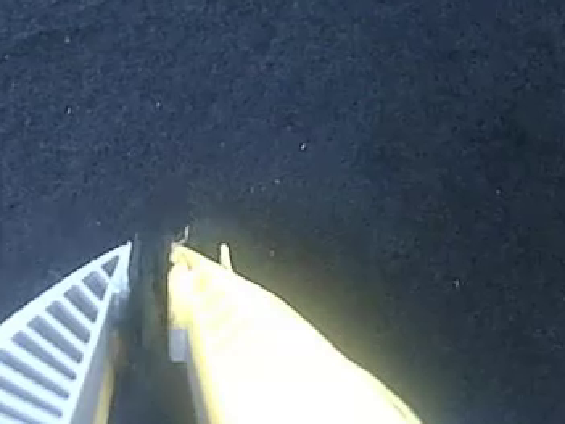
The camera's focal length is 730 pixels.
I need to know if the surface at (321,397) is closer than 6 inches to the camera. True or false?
True

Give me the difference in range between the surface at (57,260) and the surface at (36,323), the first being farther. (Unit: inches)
Just about 1.9 inches.

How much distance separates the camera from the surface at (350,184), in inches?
Looks like 6.8 inches.

